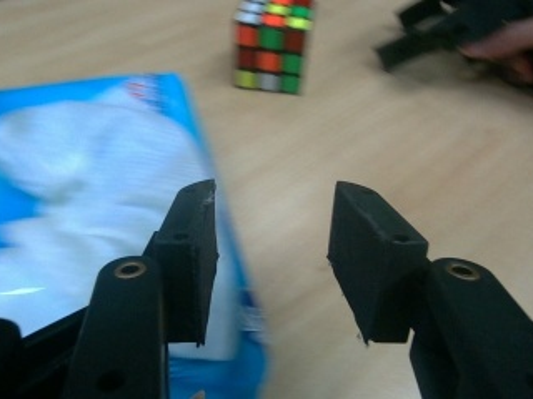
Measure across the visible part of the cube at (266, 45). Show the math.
Real size ≈ 5.4 cm
Endpoints: (236, 45), (306, 47)
Size in the image = √((306 − 236)² + (47 − 45)²) = 70 px
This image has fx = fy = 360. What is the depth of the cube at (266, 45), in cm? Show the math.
Distance from the camera = focal length × real size / size in the image = 360 × 5.4 / 70 = 27.8 cm
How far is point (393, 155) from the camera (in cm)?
26.3
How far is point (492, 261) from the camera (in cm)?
20.9
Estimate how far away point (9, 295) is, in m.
0.154
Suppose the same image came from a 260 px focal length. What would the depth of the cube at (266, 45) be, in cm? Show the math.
Distance from the camera = focal length × real size / size in the image = 260 × 5.4 / 70 = 20.1 cm
